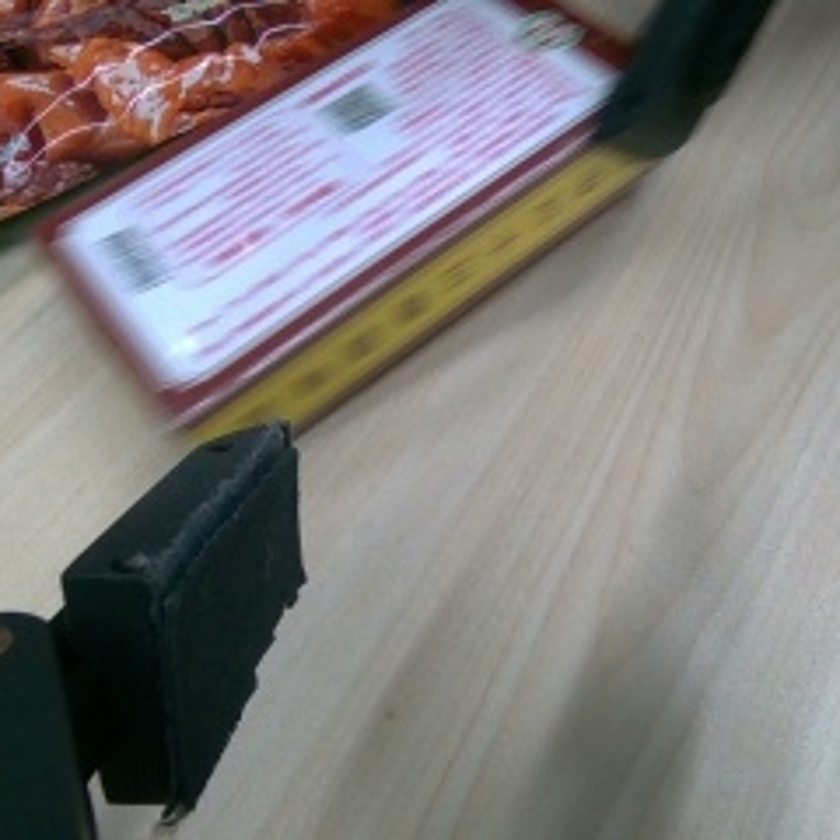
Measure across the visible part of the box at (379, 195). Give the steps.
True size ≈ 12.1 cm
Opposite edges: (127, 355), (618, 45)
Size in the image = √((618 - 127)² + (355 - 45)²) = 581 px
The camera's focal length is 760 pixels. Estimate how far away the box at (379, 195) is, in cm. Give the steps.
Depth = focal length · true size / size in the image = 760 · 12.1 / 581 = 15.8 cm
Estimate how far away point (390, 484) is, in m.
0.15
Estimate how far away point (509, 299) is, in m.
0.17
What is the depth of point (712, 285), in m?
0.18
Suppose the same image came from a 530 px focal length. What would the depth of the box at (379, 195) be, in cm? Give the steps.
Depth = focal length · true size / size in the image = 530 · 12.1 / 581 = 11.0 cm
